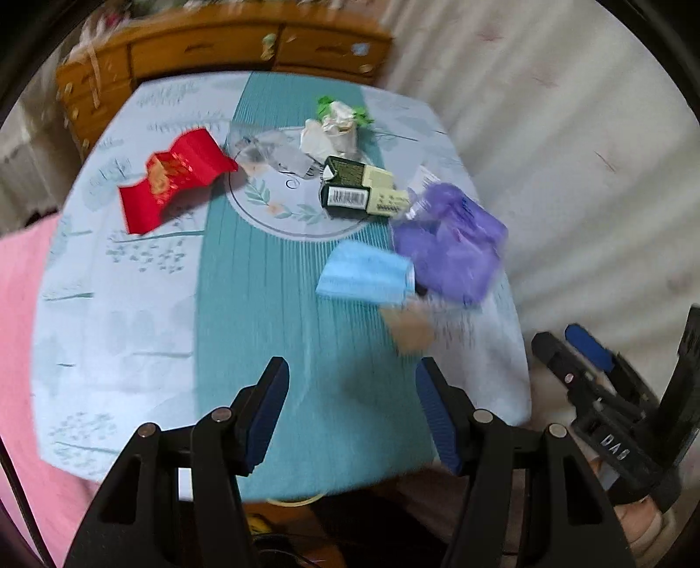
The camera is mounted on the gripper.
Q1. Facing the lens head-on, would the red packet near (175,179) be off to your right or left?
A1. right

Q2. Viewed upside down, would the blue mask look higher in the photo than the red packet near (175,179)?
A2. yes

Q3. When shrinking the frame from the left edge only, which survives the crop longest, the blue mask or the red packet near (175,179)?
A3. the blue mask

